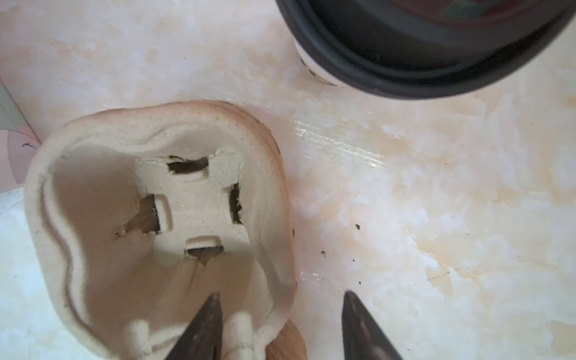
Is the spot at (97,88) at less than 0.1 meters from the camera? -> No.
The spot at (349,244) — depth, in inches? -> Roughly 7.8 inches.
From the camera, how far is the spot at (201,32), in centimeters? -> Roughly 16.5 centimeters.
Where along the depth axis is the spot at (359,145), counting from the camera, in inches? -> Roughly 7.2 inches.
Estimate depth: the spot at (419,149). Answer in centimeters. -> Roughly 18.5 centimeters.
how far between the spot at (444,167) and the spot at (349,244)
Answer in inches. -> Roughly 3.3 inches.
